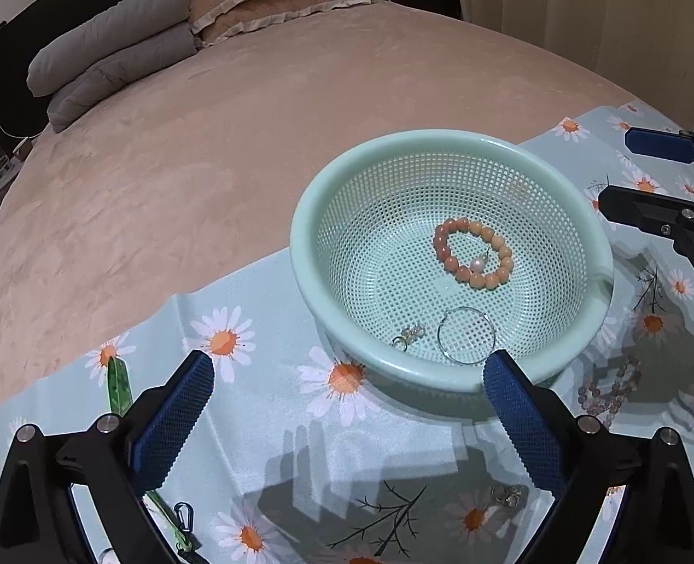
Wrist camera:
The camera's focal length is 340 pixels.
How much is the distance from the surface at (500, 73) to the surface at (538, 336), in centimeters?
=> 50.3 centimeters.
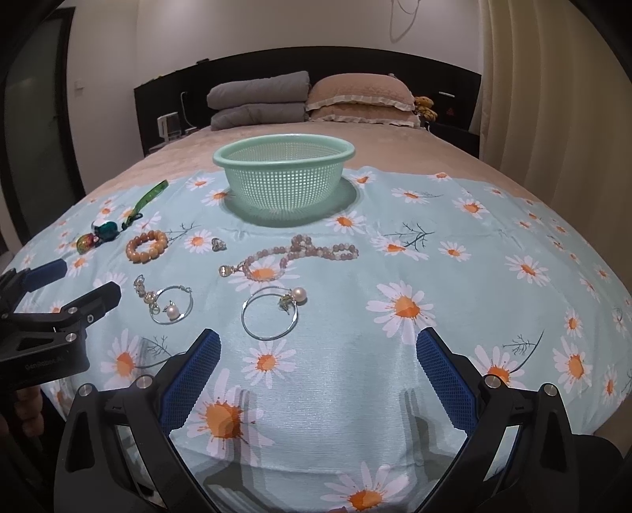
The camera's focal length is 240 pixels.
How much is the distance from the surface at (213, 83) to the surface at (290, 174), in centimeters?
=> 190.7 centimeters.
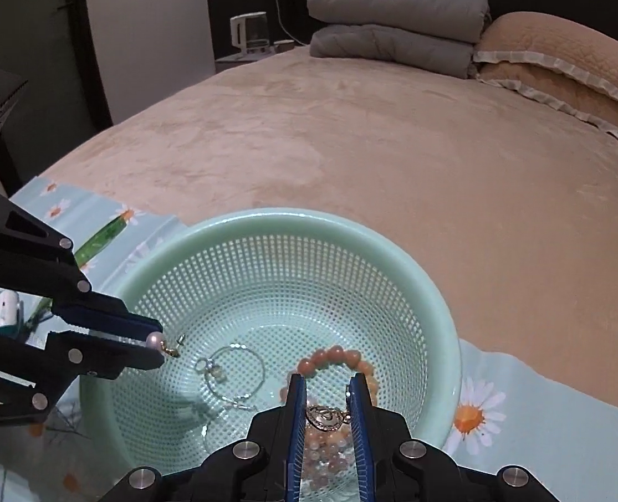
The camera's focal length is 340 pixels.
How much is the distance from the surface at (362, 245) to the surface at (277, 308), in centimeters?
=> 9.0 centimeters.
